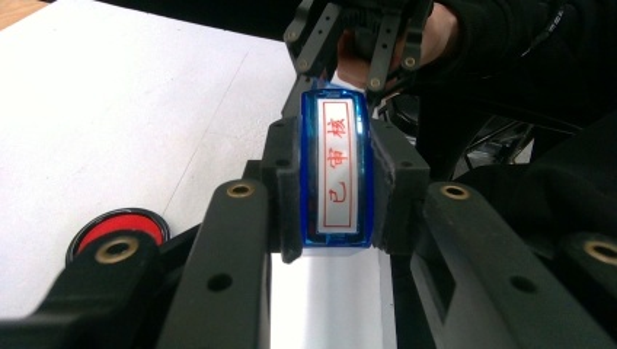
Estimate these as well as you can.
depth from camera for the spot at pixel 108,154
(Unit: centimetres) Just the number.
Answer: 30.0
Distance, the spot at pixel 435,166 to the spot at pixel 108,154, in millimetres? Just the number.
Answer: 421
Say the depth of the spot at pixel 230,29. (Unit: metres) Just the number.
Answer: 0.559
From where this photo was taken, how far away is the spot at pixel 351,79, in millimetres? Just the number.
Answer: 245
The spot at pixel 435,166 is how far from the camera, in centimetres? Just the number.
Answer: 47.5
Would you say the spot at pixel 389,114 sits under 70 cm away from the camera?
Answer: no
